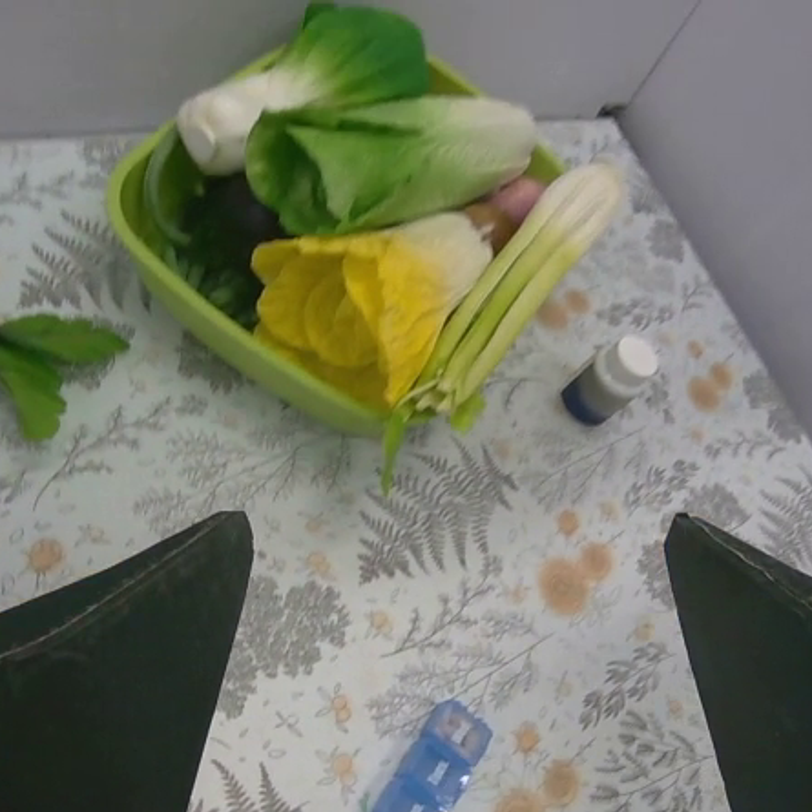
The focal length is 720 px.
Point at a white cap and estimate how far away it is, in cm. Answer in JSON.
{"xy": [632, 360], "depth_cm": 57.3}
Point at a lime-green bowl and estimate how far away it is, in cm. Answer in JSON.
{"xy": [137, 229], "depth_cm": 48.5}
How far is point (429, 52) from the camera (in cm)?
66.7
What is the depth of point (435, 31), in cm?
64.6
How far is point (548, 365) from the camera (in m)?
0.653
